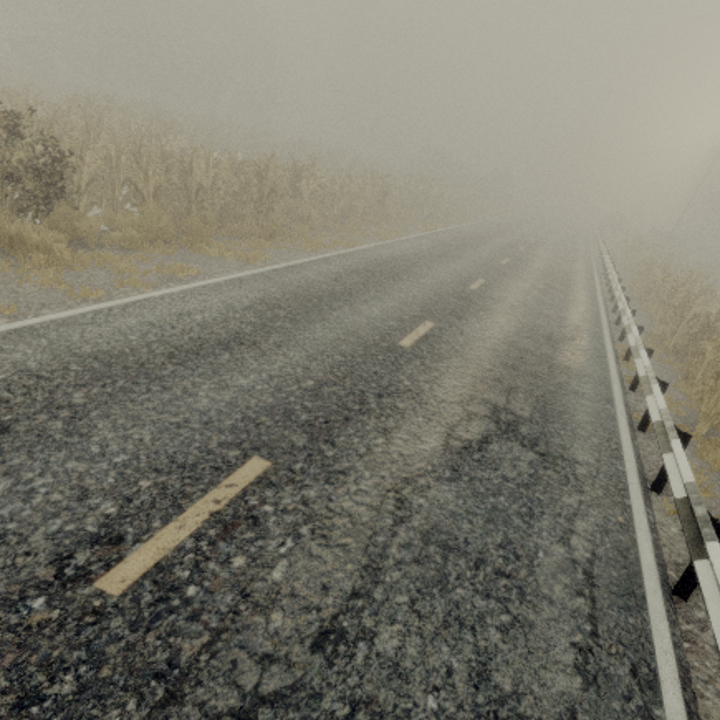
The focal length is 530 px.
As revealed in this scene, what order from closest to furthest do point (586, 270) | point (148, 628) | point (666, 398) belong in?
point (148, 628) < point (666, 398) < point (586, 270)

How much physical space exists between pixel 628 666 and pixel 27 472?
15.1 ft

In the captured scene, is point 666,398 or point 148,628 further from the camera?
point 666,398

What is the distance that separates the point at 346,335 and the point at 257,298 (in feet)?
5.96

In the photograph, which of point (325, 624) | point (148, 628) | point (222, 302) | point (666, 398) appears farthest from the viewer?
point (666, 398)

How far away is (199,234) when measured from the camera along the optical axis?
484 inches

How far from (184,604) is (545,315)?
11.6 m

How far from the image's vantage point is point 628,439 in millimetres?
7204

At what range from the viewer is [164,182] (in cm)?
1276

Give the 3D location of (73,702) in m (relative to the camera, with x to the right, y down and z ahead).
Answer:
(-1.37, 1.67, 2.61)

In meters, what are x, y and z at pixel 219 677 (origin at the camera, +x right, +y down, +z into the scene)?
(-0.75, 1.73, 2.83)

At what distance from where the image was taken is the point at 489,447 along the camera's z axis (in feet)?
19.4

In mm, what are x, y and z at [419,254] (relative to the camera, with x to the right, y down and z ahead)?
(1944, -3215, 16769)

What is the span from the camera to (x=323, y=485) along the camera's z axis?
461cm

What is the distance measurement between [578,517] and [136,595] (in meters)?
3.97

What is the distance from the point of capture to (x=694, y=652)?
378 cm

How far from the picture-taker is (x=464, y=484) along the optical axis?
5095 millimetres

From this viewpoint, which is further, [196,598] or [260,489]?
[260,489]

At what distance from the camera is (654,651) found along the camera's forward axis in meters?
3.59

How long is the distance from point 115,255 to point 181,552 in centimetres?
807

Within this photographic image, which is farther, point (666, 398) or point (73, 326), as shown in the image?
point (666, 398)
